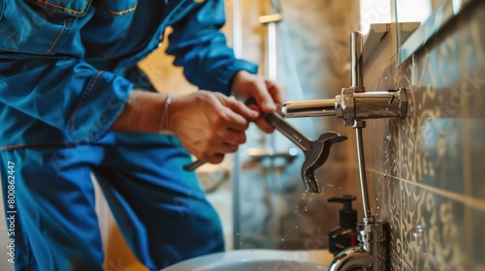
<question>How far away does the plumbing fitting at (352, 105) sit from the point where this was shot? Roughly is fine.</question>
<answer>3 ft</answer>
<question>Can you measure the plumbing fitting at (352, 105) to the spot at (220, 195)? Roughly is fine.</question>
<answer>2 ft</answer>
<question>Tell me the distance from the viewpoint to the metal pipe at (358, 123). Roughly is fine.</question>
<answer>3 ft</answer>
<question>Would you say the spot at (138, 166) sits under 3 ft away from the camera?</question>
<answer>no</answer>
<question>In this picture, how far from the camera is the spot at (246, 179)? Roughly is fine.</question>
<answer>5 ft</answer>
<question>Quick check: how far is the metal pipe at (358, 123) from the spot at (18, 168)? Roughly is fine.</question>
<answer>2 ft</answer>
